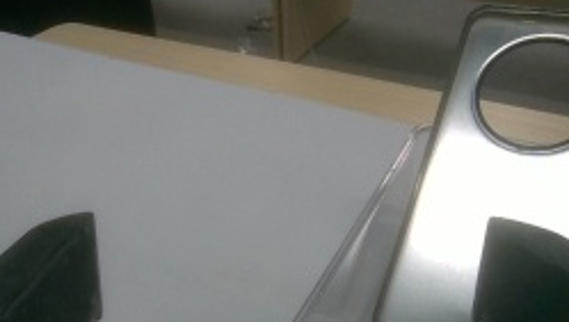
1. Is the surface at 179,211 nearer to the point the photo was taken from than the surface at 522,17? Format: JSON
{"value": false}
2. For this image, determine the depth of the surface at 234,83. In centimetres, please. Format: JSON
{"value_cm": 50.6}
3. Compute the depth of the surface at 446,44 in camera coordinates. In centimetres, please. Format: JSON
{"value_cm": 212.8}
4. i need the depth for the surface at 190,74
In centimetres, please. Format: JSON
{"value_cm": 52.6}
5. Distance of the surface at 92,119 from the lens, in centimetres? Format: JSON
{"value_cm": 42.3}
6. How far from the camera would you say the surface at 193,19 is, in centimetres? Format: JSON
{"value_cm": 244.5}
